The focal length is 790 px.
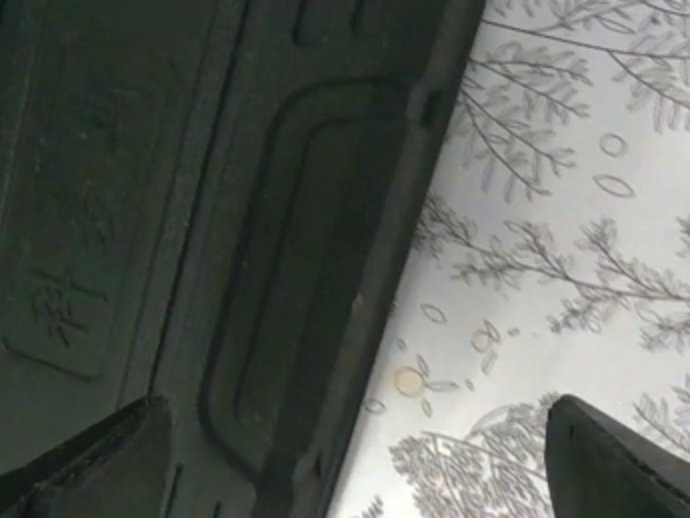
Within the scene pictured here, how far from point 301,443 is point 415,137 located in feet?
0.251

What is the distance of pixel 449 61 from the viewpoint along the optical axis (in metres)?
0.186

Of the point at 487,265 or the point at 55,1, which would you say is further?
the point at 487,265

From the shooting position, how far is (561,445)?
135 millimetres

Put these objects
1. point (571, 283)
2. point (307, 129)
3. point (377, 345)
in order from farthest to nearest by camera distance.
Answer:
point (571, 283)
point (377, 345)
point (307, 129)

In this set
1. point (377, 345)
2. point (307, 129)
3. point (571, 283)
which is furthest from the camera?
point (571, 283)

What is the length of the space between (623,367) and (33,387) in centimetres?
16.1

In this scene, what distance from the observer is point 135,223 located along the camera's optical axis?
0.186 m

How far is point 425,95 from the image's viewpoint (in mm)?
180

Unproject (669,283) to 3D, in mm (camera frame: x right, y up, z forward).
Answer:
(91, -7, 219)

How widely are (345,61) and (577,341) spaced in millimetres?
109

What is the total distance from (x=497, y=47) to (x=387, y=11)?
0.216ft

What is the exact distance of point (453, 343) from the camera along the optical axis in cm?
23.5

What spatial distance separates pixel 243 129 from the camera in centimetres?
17.8

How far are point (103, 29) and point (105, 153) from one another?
2.8cm

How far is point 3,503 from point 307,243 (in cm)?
9.8

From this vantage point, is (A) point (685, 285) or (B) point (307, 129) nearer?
(B) point (307, 129)

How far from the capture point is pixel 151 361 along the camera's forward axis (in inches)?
7.36

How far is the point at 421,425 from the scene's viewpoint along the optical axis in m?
0.240

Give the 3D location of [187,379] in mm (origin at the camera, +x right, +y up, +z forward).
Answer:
(-37, -29, 185)

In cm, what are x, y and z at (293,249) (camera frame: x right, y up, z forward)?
(-1.2, 0.2, 17.8)

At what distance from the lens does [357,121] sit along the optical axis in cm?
17.3

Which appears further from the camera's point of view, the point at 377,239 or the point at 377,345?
the point at 377,345
